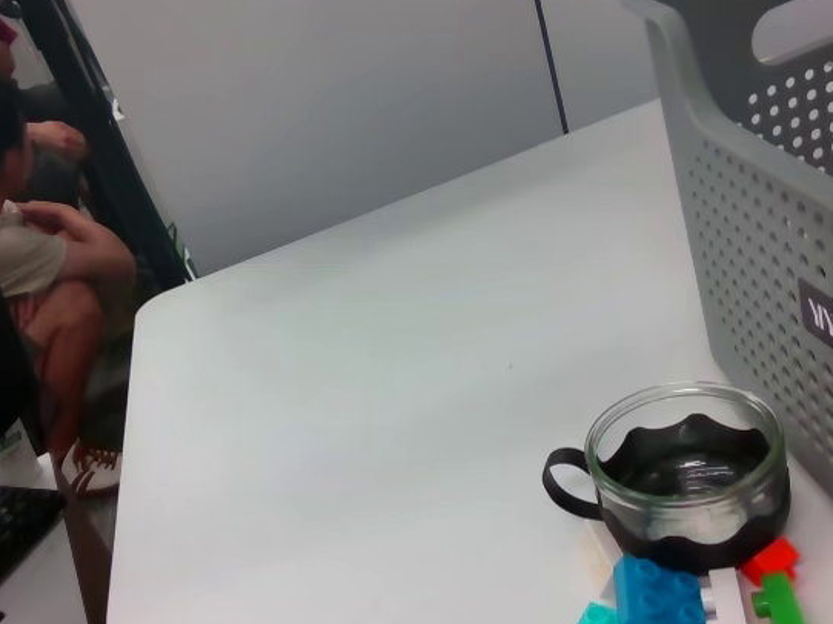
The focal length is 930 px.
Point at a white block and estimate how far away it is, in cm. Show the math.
Location: (721, 598)
Opposite edges: (705, 609), (743, 603)
Apparent size = √((743 − 705)² + (609 − 603)²) = 38 px
Physical size ≈ 1.4 cm
Distance from the camera = focal length × physical size ÷ apparent size = 930 × 1.4 ÷ 38 = 34.3 cm
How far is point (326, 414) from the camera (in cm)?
56.6
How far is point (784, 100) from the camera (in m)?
0.45
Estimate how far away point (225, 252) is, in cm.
91.3
